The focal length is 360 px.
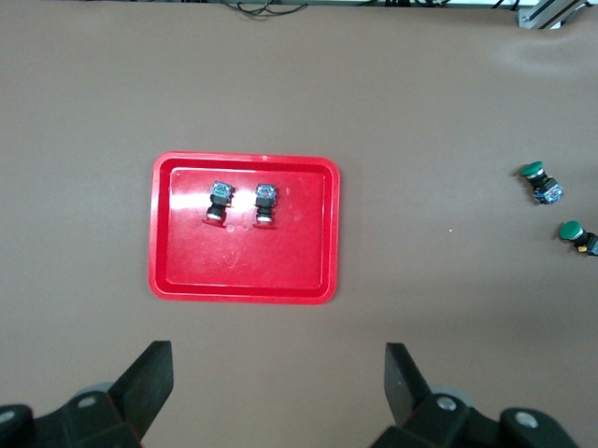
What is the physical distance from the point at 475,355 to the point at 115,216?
2.380 ft

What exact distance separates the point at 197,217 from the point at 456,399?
0.616 meters

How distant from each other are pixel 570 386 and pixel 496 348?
0.164m

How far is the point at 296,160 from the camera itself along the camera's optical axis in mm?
649

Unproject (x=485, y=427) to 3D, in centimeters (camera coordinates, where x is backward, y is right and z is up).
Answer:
(-10.1, 5.2, -5.6)

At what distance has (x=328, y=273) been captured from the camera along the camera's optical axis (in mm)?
652

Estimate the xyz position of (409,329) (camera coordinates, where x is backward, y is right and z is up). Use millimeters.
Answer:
(-682, 204, -193)

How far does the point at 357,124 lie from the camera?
0.683 m

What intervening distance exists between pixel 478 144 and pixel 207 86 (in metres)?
0.526

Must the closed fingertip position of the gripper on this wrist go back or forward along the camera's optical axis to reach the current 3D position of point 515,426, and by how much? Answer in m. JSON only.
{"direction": "back", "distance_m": 0.071}

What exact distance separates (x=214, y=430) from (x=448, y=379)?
0.449 m

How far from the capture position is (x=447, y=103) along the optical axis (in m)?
0.690

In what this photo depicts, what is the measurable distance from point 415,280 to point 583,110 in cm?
46.8

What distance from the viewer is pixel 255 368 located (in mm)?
671

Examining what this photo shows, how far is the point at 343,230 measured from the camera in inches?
26.77

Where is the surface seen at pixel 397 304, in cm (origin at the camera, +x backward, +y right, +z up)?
(-68.2, 18.0, -14.5)

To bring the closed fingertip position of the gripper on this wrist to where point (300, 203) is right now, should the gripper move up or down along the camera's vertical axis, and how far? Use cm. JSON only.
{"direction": "up", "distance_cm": 10.9}

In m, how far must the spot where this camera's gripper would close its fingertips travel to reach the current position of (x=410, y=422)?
0.081

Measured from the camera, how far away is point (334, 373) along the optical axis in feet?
2.218

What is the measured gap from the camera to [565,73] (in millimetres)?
698

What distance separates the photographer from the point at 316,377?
0.675m

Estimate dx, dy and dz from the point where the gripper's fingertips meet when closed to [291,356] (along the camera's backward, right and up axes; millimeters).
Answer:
(-509, -8, -176)
